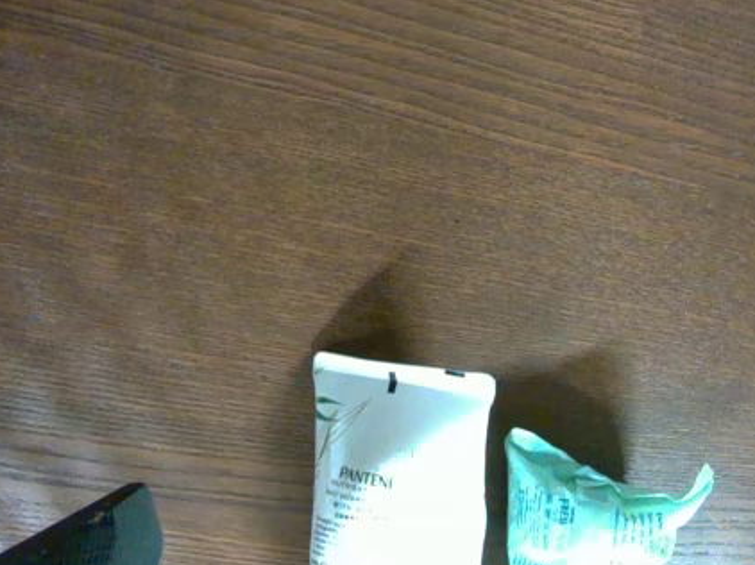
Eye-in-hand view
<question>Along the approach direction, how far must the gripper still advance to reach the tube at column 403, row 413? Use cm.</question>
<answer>approx. 9.5 centimetres</answer>
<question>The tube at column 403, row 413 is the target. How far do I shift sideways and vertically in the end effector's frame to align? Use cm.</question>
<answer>left: 1.7 centimetres and down: 5.0 centimetres</answer>
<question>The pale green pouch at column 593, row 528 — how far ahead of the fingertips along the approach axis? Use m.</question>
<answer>approx. 0.077 metres</answer>
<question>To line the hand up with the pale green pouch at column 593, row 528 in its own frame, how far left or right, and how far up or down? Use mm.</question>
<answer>right: 49 millimetres and down: 86 millimetres</answer>
